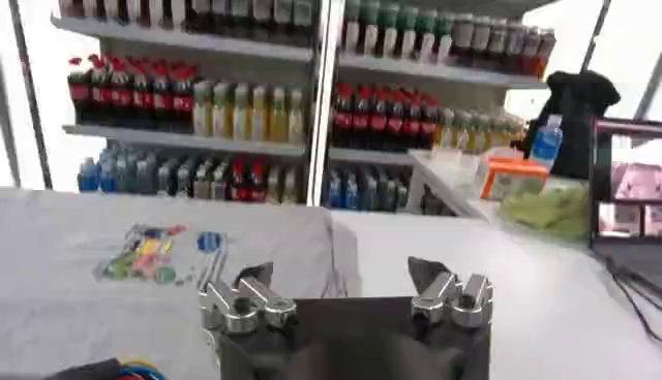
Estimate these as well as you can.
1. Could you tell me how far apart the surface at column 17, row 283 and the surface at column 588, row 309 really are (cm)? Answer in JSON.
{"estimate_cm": 69.3}
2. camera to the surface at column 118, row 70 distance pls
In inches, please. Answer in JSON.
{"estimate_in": 48.8}
